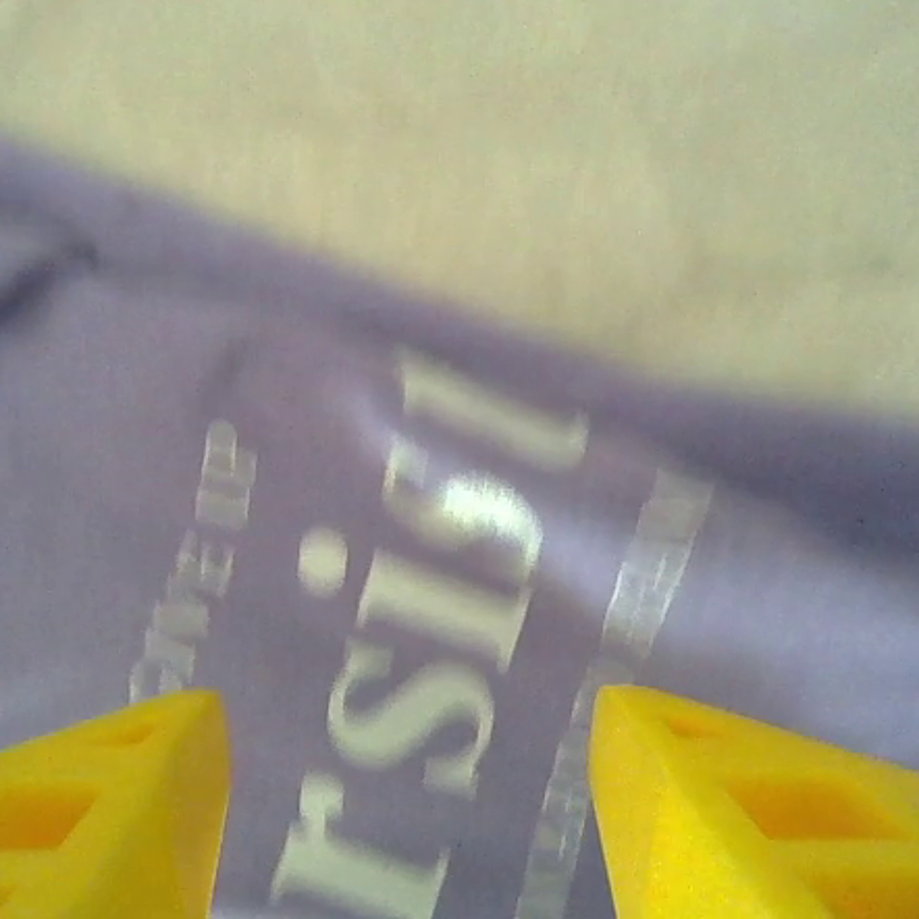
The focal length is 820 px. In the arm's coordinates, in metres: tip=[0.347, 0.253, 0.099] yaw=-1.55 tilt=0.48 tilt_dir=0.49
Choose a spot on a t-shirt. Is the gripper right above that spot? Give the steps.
T-shirt: at (92, 450)
Spot straight below the gripper: (496, 572)
Error right in the picture: about -0.085 m
Error up in the picture: about 0.028 m
Picture right, in the arm's axes = (cos(yaw), sin(yaw)) = (cos(-1.55), sin(-1.55)) = (0.021, -1.000)
Picture up, in the arm's axes = (-sin(yaw), cos(yaw)) = (1.000, 0.021)
Move = error right * picture right + error up * picture up = -0.085 * (0.021, -1.000) + 0.028 * (1.000, 0.021) = (0.026, 0.086) m
Target = tip + move = (0.347, 0.253) + (0.026, 0.086) = (0.373, 0.339) m
Distance to move = sqrt(0.026^2 + 0.086^2) = 0.090 m
Lined up (within 0.02 m)? 0.090 >= 0.02, so no
